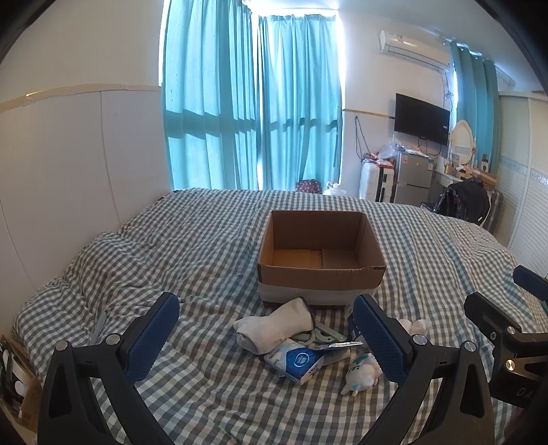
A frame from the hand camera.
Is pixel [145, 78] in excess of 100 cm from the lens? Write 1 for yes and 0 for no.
0

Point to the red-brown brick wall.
not in the image

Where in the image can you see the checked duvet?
[171, 260]

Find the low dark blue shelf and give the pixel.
no low dark blue shelf in view

